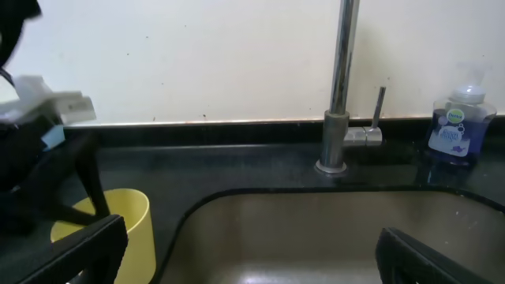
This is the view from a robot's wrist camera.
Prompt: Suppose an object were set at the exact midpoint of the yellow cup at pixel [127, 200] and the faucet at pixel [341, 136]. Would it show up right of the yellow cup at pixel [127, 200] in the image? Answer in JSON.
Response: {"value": "yes"}

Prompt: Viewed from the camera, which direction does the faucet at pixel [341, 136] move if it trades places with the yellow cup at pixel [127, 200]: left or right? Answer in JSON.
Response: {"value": "left"}

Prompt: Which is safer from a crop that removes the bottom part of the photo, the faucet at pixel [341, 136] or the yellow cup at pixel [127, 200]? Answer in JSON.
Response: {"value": "the faucet"}

